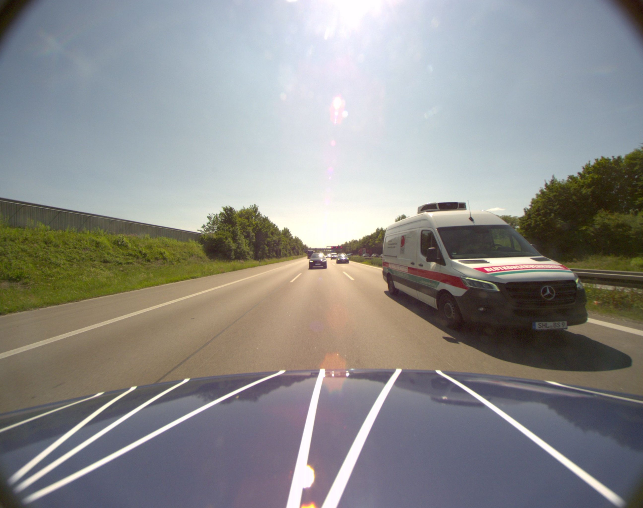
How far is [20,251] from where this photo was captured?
12.4 metres

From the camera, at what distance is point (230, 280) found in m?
15.8

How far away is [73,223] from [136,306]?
615 inches

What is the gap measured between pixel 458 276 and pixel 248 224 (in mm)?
46043

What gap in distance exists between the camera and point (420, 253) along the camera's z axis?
8279mm

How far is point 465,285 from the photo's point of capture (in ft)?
20.0

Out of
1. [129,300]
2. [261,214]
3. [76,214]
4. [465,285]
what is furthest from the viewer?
[261,214]

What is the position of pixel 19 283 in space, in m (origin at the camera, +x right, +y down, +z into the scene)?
(-14.45, 1.28, 10.75)

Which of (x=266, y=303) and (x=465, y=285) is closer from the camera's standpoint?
(x=465, y=285)

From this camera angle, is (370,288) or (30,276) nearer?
(370,288)

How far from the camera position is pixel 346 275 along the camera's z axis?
16.4m

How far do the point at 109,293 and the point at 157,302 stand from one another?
4365 mm

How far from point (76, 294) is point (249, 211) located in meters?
42.8

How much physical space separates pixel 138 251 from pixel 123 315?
652 inches

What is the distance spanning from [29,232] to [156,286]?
28.4 ft

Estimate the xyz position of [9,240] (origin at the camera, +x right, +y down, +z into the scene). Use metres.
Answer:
(-17.40, -0.88, 12.53)

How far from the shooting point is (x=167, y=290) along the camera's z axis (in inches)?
489

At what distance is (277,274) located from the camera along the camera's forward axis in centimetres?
1982

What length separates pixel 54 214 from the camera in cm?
1585

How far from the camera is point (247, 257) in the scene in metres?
42.0

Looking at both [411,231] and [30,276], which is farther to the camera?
[30,276]

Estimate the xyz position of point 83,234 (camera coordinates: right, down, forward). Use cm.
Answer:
(-1846, -167, 1740)

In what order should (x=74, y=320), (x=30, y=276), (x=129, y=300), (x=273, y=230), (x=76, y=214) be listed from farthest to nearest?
(x=273, y=230) → (x=76, y=214) → (x=30, y=276) → (x=129, y=300) → (x=74, y=320)
